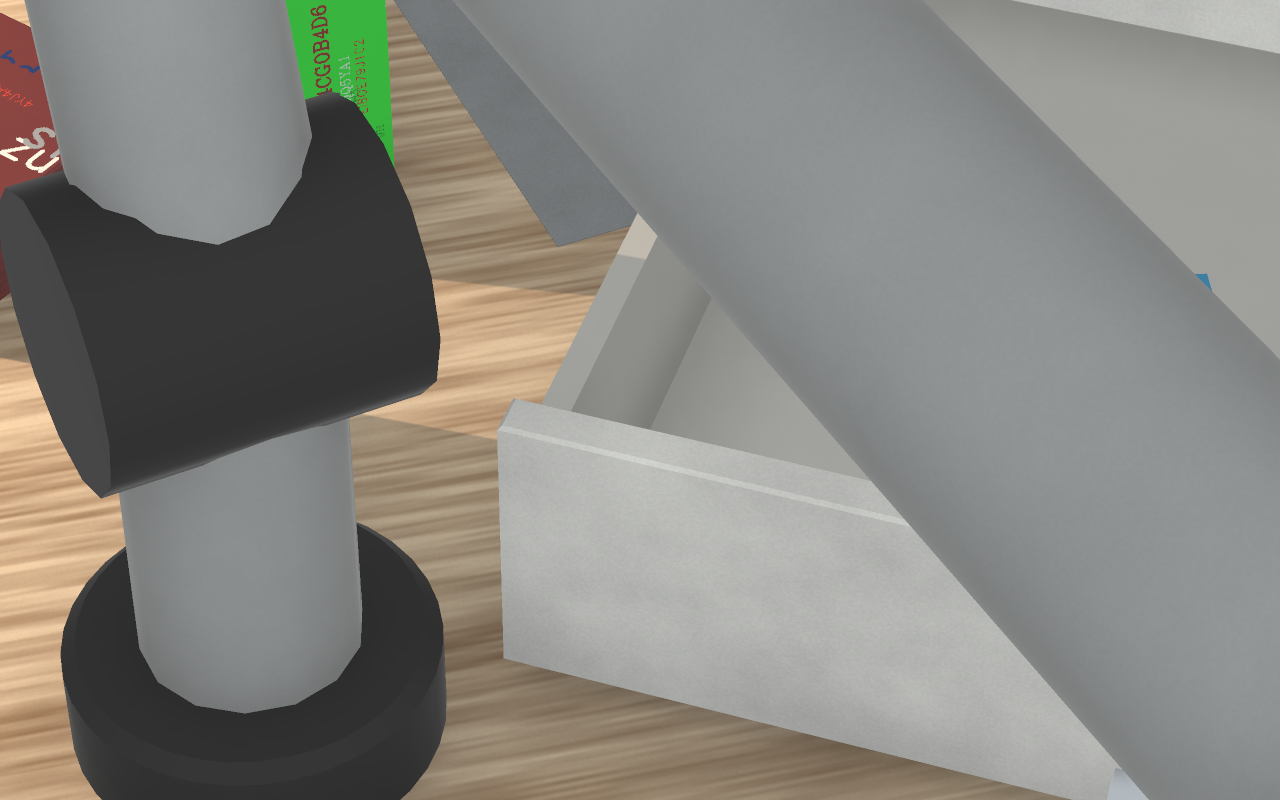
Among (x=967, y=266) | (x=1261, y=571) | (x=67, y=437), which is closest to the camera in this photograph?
(x=1261, y=571)

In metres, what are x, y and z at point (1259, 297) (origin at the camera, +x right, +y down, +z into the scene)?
(0.180, -0.030, 1.038)

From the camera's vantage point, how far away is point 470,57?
1132 mm

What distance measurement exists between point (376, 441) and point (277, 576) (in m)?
0.15

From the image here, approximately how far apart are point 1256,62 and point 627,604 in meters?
0.33

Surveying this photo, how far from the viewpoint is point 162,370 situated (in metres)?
0.79

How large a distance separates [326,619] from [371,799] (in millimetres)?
51

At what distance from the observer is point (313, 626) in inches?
34.46

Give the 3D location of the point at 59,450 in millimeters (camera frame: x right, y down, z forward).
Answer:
(-163, 14, 1003)

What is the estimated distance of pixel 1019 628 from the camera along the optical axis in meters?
0.51

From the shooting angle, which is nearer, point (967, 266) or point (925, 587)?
point (967, 266)

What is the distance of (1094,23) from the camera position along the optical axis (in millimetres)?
1131

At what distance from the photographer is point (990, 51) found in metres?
1.12

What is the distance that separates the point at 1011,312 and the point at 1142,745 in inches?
2.56

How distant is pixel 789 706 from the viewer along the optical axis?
912 millimetres

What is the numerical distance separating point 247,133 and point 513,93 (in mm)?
337

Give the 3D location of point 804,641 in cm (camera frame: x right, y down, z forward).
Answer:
(4.1, 6.0, 89.4)

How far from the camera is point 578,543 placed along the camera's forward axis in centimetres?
89.6

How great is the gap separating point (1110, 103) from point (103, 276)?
1.369ft

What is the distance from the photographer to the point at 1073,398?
49.9 centimetres

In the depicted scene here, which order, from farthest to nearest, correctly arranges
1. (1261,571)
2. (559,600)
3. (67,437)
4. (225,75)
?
(559,600) > (67,437) > (225,75) > (1261,571)

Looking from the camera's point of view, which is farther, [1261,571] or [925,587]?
[925,587]
